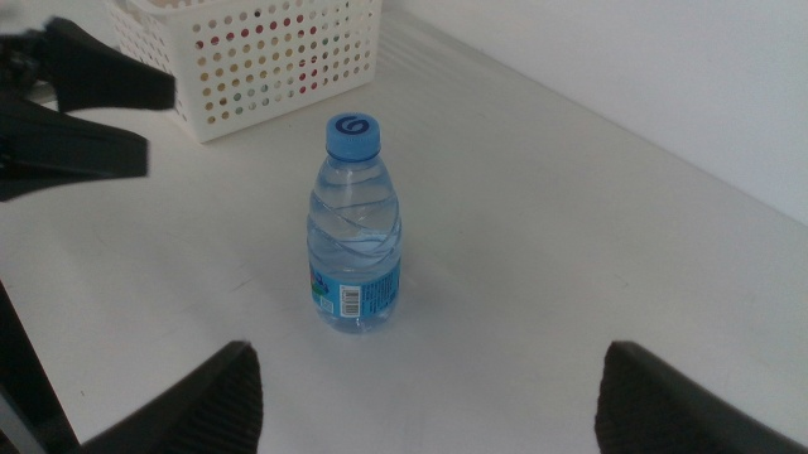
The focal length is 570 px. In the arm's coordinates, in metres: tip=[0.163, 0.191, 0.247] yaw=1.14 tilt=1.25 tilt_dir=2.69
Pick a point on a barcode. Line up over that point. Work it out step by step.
Barcode: pixel (349, 291)
Where the gripper would land: below the picture
Offset right in the picture: about -0.032 m
Offset up in the picture: about 0.194 m
Picture right, in the arm's axes = (cos(yaw), sin(yaw)) = (cos(1.14), sin(1.14)) = (0.418, 0.909)
Picture up, in the arm's axes = (-sin(yaw), cos(yaw)) = (-0.909, 0.418)
Move = offset right * picture right + offset up * picture up = -0.032 * (0.418, 0.909) + 0.194 * (-0.909, 0.418) = (-0.190, 0.052) m
Goal = tip + move = (0.163, 0.191) + (-0.190, 0.052) = (-0.027, 0.243) m
Distance to move = sqrt((-0.190)^2 + 0.052^2) = 0.197 m
Lined up before moving (within 0.02 m)? 0.197 >= 0.02, so no
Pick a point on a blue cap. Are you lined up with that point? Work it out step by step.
Blue cap: pixel (351, 130)
Where the gripper would land: below the picture
Offset right in the picture: about -0.034 m
Offset up in the picture: about 0.215 m
Picture right, in the arm's axes = (cos(yaw), sin(yaw)) = (cos(1.14), sin(1.14)) = (0.418, 0.909)
Picture up, in the arm's axes = (-sin(yaw), cos(yaw)) = (-0.909, 0.418)
Move = offset right * picture right + offset up * picture up = -0.034 * (0.418, 0.909) + 0.215 * (-0.909, 0.418) = (-0.210, 0.059) m
Goal = tip + move = (0.163, 0.191) + (-0.210, 0.059) = (-0.047, 0.250) m
Distance to move = sqrt((-0.210)^2 + 0.059^2) = 0.218 m
Lined up (within 0.02 m)? 0.218 >= 0.02, so no
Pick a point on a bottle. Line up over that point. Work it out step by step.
Bottle: pixel (355, 221)
Where the gripper would land: below the picture
Offset right in the picture: about -0.030 m
Offset up in the picture: about 0.199 m
Picture right, in the arm's axes = (cos(yaw), sin(yaw)) = (cos(1.14), sin(1.14)) = (0.418, 0.909)
Picture up, in the arm's axes = (-sin(yaw), cos(yaw)) = (-0.909, 0.418)
Move = offset right * picture right + offset up * picture up = -0.030 * (0.418, 0.909) + 0.199 * (-0.909, 0.418) = (-0.193, 0.056) m
Goal = tip + move = (0.163, 0.191) + (-0.193, 0.056) = (-0.030, 0.247) m
Distance to move = sqrt((-0.193)^2 + 0.056^2) = 0.201 m
Lined up before moving (within 0.02 m)? 0.201 >= 0.02, so no
